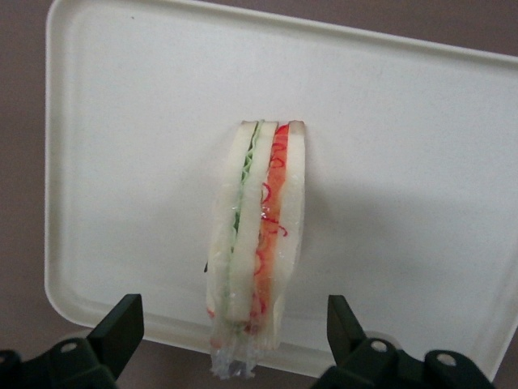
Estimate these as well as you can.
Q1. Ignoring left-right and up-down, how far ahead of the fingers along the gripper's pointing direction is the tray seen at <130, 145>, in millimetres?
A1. Around 95 millimetres forward.

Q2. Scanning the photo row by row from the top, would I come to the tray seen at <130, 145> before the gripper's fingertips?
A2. Yes.

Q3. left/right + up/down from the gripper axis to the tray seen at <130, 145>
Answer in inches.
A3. It's 3.5 inches left and 3.1 inches up in the gripper's frame.

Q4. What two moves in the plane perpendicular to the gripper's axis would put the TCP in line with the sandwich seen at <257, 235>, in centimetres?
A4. It's 1.0 centimetres right and 3.1 centimetres up.

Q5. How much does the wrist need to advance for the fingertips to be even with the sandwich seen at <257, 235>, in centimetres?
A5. I'd say 1.0 centimetres.

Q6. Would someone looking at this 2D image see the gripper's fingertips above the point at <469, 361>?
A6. Yes.

